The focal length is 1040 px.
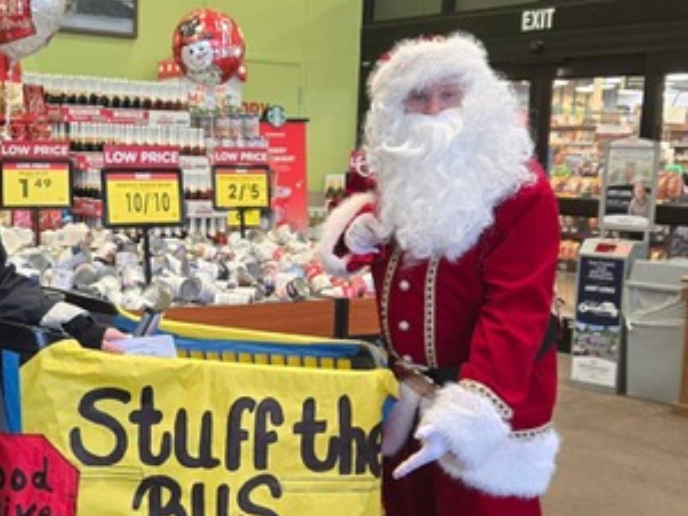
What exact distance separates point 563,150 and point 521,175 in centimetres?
659

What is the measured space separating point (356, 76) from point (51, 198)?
7.29 meters

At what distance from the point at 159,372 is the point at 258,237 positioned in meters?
2.66

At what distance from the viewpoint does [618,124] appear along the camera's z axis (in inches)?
326

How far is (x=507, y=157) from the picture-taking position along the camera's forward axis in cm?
229

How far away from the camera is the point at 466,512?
229 centimetres

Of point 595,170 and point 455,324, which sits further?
point 595,170

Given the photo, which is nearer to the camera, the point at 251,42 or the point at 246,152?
the point at 246,152

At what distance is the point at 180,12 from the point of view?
31.2 feet

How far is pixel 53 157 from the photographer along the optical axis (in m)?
3.67

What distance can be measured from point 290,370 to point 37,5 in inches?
112

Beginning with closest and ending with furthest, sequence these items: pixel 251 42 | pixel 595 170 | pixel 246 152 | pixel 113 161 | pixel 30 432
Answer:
pixel 30 432, pixel 113 161, pixel 246 152, pixel 595 170, pixel 251 42

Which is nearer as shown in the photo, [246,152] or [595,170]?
[246,152]

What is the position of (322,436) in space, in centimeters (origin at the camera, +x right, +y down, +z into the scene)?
(-5, 39, 224)

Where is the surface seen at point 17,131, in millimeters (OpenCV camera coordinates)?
(-1438, -554, 4486)

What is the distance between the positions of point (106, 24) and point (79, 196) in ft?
15.1

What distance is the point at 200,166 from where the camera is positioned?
14.9 ft

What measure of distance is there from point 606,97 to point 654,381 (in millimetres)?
2680

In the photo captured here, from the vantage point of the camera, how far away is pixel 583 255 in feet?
23.0

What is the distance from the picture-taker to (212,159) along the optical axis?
15.1ft

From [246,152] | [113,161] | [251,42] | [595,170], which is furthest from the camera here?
[251,42]

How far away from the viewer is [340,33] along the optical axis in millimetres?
10583

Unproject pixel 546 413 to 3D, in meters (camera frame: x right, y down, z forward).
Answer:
(0.44, 0.35, 2.32)
